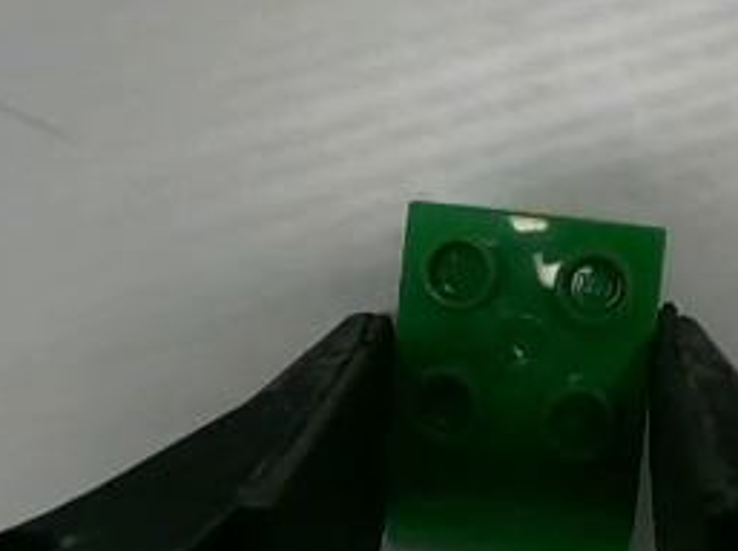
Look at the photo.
Question: Distance of the spot at pixel <239, 480> from the lens?
A. 18.1 centimetres
B. 9.3 centimetres
C. 68.0 centimetres
D. 35.0 centimetres
Answer: B

Question: At what distance from the camera does the spot at pixel <101, 360> appear?
A. 4.8 centimetres
B. 16.4 centimetres
C. 8.8 centimetres
Answer: B

Question: Give the depth of the spot at pixel <147, 262> relative to the camera.
A. 8.8 centimetres
B. 16.3 centimetres
C. 4.8 centimetres
Answer: B

Question: How much distance separates the camera from the spot at pixel <380, 406>?
A. 6.9 centimetres
B. 13.2 centimetres
Answer: B

Question: distance from camera to the spot at pixel <124, 7>?
A. 11.2 centimetres
B. 33.8 centimetres
C. 16.1 centimetres
D. 23.4 centimetres
Answer: C

Question: At what distance from the camera does the spot at pixel <93, 193> appear?
A. 24.3 centimetres
B. 36.0 centimetres
C. 53.4 centimetres
D. 16.3 centimetres
Answer: D

Question: What's the depth of the spot at pixel <621, 202> in this frame?
A. 15.1 centimetres
B. 31.6 centimetres
Answer: A

